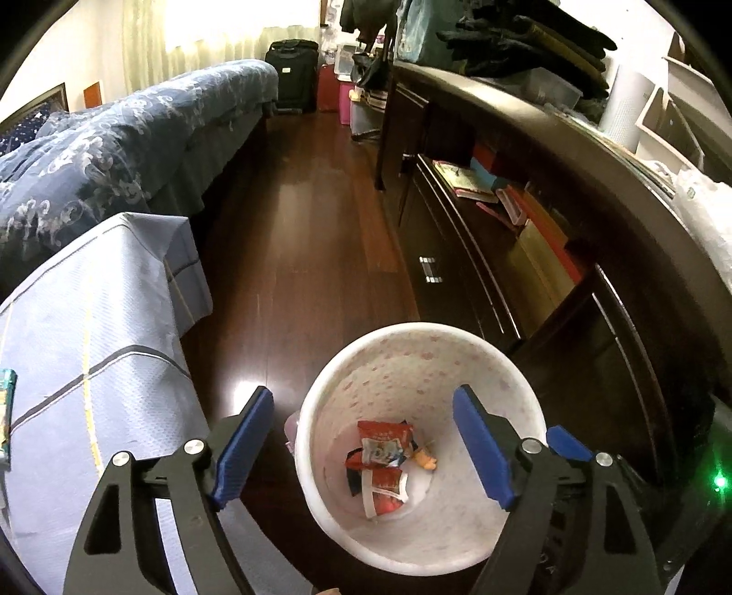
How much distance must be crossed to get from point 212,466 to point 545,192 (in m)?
0.389

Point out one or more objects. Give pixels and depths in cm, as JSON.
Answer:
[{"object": "bin", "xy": [503, 362], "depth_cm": 24.1}]

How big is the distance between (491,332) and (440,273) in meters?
0.229

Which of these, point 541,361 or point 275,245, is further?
point 275,245

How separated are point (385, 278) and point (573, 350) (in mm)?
682

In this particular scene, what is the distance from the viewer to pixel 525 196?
0.391 meters

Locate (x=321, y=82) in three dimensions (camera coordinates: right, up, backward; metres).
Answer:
(-0.337, 1.986, -1.771)

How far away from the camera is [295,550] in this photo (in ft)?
1.345

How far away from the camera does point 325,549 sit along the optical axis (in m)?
0.419

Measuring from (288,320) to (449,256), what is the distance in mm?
454

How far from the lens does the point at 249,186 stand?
3.793 feet

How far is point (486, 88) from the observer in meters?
0.322

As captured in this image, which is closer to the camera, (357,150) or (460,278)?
(460,278)

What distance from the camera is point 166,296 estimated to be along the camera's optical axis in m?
0.210

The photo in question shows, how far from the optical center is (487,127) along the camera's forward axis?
0.356m

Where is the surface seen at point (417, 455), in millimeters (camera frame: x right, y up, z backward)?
(89, -220, -394)

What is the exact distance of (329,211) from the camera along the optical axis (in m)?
1.087
